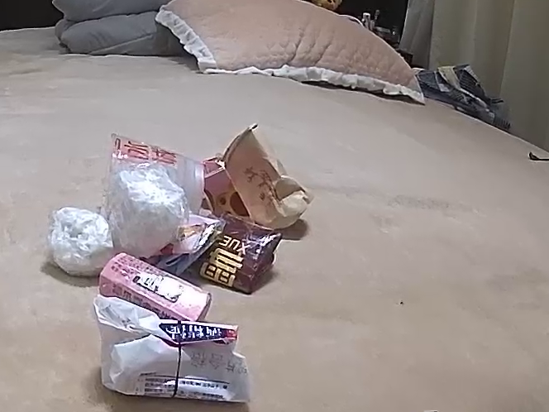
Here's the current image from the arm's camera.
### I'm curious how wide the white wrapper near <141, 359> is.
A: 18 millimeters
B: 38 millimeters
B

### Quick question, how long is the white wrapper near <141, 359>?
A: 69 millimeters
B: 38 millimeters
A

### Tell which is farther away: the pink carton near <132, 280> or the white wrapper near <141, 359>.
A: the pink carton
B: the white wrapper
A

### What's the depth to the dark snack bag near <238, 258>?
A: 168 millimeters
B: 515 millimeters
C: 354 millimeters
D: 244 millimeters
C

